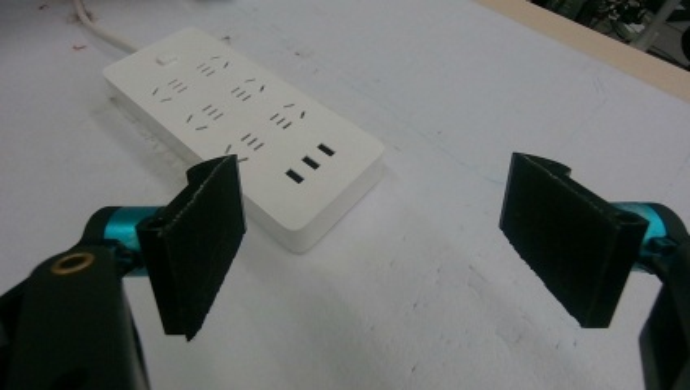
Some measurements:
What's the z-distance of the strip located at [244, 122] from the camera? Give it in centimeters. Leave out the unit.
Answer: 23.7
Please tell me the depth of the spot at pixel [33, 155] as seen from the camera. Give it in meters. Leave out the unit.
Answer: 0.258
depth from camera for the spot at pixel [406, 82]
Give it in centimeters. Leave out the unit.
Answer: 30.9
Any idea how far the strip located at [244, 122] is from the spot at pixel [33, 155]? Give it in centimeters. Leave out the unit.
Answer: 16.4
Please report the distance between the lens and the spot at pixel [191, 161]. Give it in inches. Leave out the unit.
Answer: 9.6
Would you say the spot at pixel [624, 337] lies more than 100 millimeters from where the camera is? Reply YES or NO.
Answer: YES
